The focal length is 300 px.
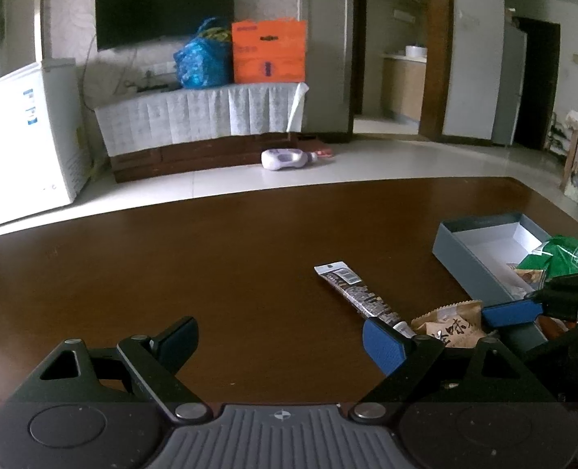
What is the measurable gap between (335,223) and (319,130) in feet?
6.325

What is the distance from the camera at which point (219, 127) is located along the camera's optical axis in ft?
5.174

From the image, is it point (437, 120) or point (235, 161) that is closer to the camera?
point (235, 161)

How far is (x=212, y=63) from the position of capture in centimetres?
137.1

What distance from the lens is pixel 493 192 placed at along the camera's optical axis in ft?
1.540

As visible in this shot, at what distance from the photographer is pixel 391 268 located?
0.962 ft

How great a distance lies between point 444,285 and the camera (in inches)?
10.70

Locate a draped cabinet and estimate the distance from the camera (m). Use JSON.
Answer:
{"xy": [202, 111], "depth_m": 1.498}

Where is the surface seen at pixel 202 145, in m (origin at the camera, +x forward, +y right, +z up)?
(1.622, -0.491, 0.513)

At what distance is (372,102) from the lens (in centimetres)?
324.0

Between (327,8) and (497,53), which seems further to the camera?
(497,53)

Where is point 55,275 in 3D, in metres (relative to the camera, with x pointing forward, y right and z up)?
(0.271, -0.271, -0.045)

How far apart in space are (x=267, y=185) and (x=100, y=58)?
1.463 metres

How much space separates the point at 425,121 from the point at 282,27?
1744mm

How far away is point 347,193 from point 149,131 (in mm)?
1451

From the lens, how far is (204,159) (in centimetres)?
167.4

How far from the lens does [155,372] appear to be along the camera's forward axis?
0.067 m

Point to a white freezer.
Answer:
(11,144)

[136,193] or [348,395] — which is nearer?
[348,395]
